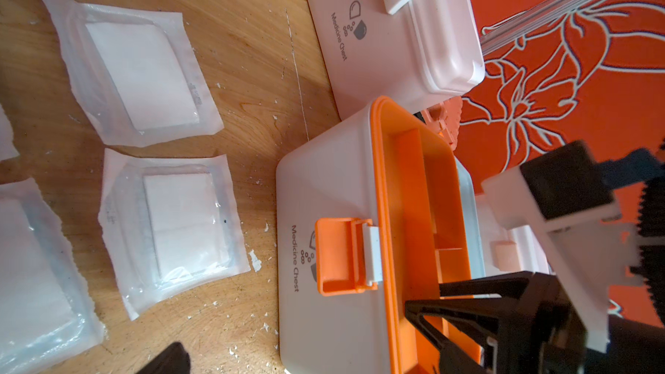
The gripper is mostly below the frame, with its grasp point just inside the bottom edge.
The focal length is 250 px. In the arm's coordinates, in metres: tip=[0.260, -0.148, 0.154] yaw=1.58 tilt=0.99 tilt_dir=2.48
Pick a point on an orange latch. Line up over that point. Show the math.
Orange latch: at (338, 232)
Going straight down, the gripper lands at: (193, 316)
Gap right in the image ≈ 0.050 m
Gap up in the image ≈ 0.054 m
Image right, in the arm's axes = (cos(yaw), sin(yaw)) = (cos(1.58), sin(1.58)) = (-0.009, 1.000)
Image up, in the arm's axes = (-sin(yaw), cos(yaw)) = (-1.000, -0.009)
Move = gap right · image right + gap up · image up = 0.050 · (-0.009, 1.000) + 0.054 · (-1.000, -0.009) = (-0.054, 0.050) m
New position = tip + move = (0.260, -0.148) + (-0.054, 0.050) = (0.206, -0.098) m
Distance to move = √((-0.054)² + 0.050²) = 0.074 m
Lined up already (within 0.02 m)? 0.074 ≥ 0.02, so no
